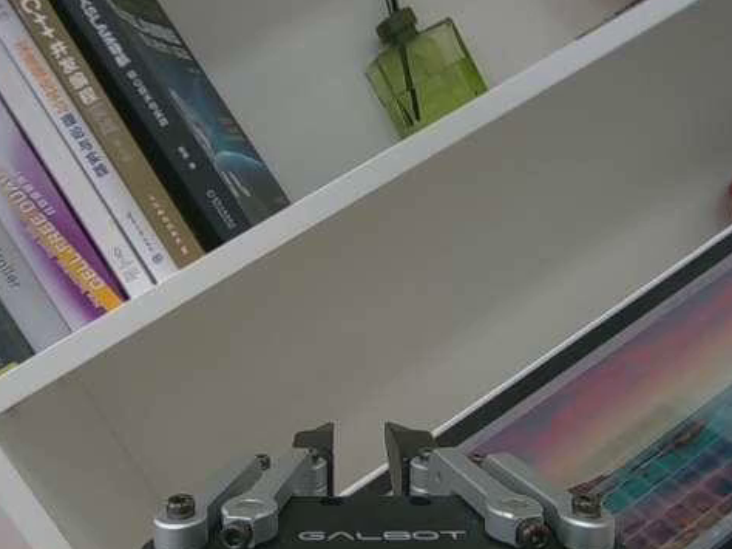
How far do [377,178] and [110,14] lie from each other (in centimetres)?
20.2

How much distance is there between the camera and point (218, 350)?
0.555m

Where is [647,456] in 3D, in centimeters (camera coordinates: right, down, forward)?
(15.0, 9.8, 32.8)

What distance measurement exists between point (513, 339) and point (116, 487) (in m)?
0.401

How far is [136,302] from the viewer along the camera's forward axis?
12.79 inches

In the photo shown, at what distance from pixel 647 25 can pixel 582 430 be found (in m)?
0.266

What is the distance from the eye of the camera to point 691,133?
0.695m

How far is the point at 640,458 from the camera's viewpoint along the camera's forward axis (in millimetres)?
326

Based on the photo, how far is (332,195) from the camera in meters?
0.349

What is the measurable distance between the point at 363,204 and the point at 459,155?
0.112 metres

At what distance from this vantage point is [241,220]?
38.8 cm

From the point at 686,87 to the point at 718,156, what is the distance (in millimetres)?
86

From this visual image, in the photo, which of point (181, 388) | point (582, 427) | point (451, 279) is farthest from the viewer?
point (451, 279)

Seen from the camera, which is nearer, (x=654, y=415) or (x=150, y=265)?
(x=654, y=415)

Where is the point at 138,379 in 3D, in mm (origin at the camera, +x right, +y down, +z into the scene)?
(-207, 95, 536)

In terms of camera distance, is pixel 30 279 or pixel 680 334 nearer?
pixel 680 334

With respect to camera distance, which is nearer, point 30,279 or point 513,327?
point 30,279

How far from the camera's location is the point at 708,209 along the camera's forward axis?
2.296 feet

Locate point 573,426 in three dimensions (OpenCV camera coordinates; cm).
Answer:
(10.3, 7.6, 30.4)

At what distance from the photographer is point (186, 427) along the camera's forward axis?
54.8 cm

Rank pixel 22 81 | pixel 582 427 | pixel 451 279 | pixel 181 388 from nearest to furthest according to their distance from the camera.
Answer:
pixel 582 427
pixel 22 81
pixel 181 388
pixel 451 279

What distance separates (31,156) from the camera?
0.371m

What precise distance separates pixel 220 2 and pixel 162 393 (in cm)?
36.1
